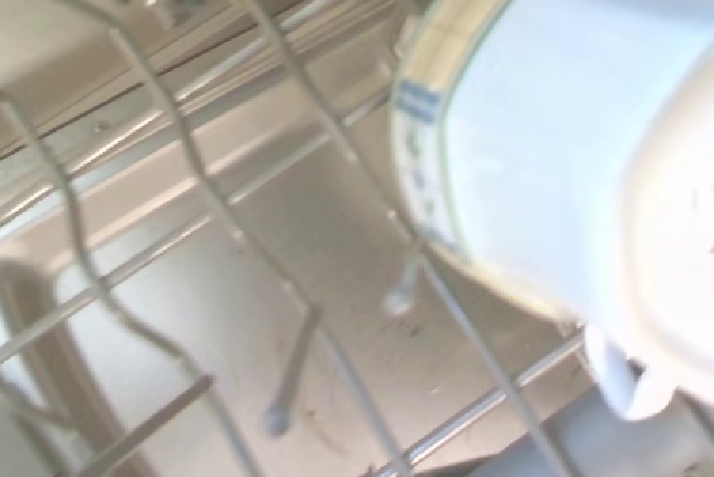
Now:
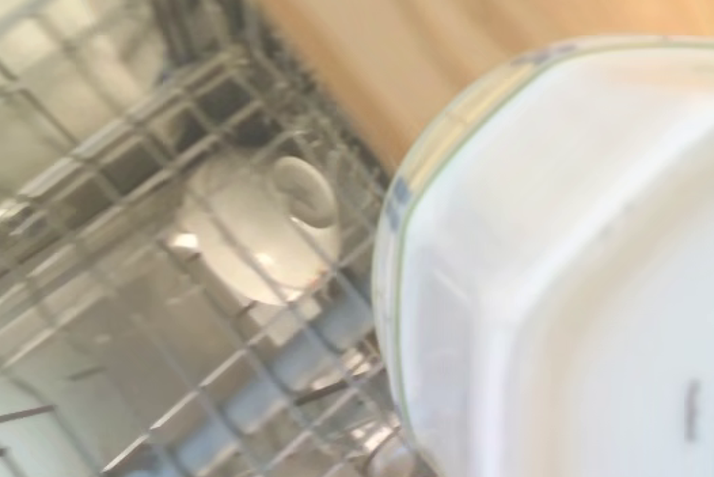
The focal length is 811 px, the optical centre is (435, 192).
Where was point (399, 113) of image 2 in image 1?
out of view
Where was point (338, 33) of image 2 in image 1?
out of view
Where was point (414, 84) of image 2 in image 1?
out of view
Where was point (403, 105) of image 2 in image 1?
out of view
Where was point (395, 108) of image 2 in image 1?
out of view
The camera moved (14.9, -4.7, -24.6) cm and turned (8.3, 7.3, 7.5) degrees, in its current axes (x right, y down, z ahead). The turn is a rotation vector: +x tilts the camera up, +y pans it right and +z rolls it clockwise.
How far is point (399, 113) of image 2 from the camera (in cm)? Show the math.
Same point in image 1: out of view, so can't triangulate
Estimated depth ≈ 19.4 cm
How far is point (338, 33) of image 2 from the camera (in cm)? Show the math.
Same point in image 1: out of view, so can't triangulate
Estimated depth ≈ 19.4 cm
